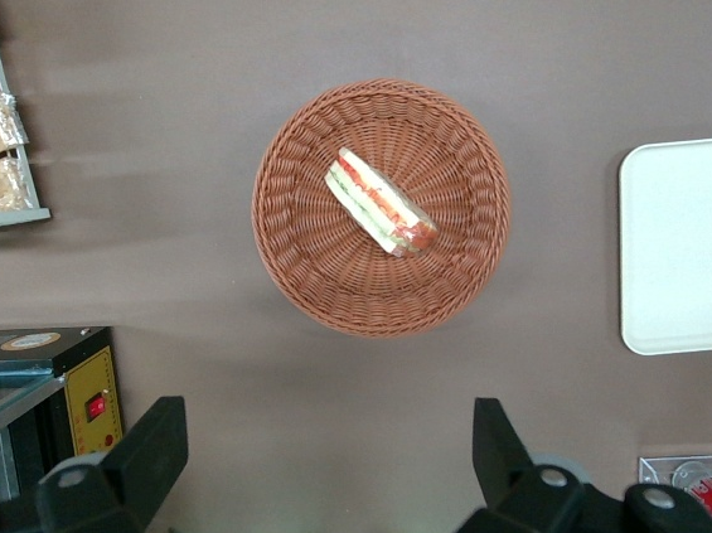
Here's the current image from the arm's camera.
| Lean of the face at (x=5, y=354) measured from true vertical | 1° |
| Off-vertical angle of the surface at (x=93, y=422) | 1° |
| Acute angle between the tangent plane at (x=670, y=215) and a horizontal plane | 0° |
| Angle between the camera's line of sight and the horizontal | 79° |
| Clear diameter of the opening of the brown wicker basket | 27.6 cm |
